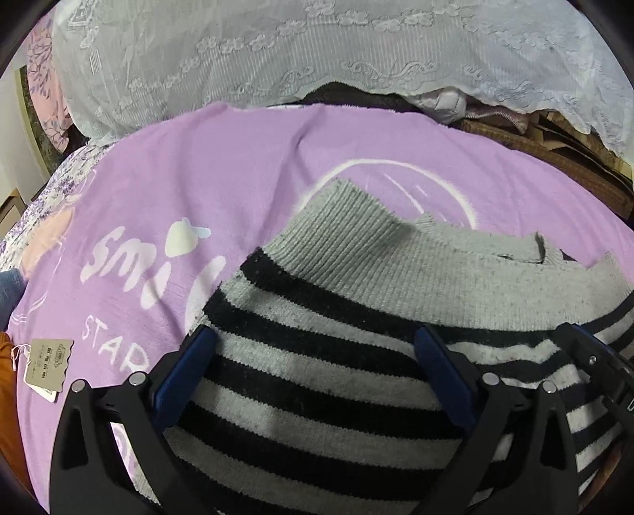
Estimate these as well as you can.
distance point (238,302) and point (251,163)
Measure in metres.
0.164 m
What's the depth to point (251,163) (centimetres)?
22.3 cm
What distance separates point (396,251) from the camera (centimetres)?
13.4 cm
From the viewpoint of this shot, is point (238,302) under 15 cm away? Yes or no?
yes
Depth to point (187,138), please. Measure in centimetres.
27.4 cm
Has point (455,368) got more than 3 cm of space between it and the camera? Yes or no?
yes
